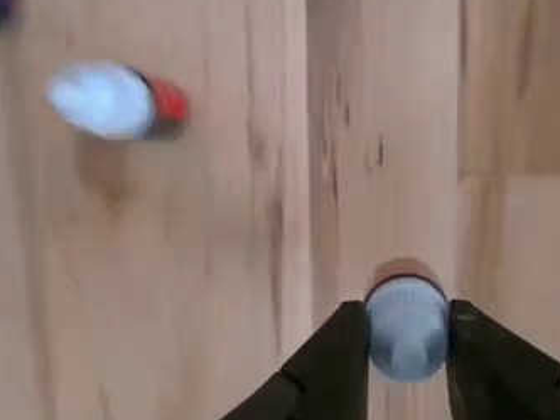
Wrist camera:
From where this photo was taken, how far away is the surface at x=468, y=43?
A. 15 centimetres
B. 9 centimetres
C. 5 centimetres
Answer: A.
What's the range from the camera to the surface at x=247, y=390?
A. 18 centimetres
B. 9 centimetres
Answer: A.
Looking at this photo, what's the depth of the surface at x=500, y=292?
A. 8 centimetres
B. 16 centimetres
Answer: B.
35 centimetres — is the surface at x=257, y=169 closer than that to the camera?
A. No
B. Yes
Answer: B.
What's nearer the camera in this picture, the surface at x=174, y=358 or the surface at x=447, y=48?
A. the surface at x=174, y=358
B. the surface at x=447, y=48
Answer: B.
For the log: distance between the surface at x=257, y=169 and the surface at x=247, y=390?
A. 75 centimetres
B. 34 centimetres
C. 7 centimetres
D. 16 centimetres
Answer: C.
